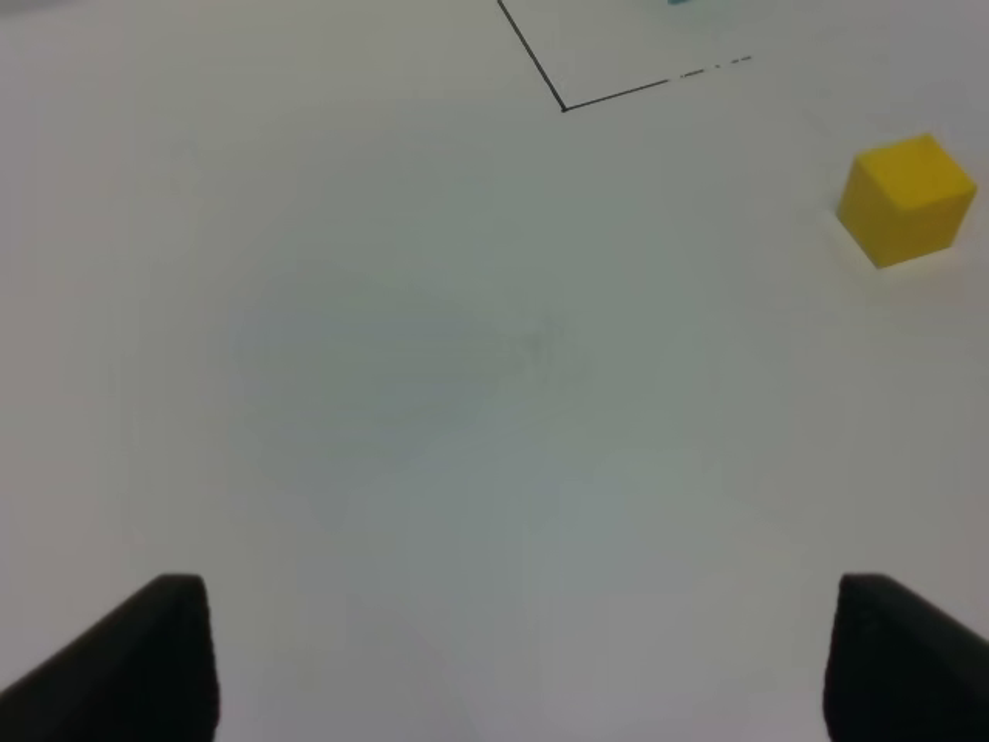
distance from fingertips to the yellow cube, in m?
0.356 meters.

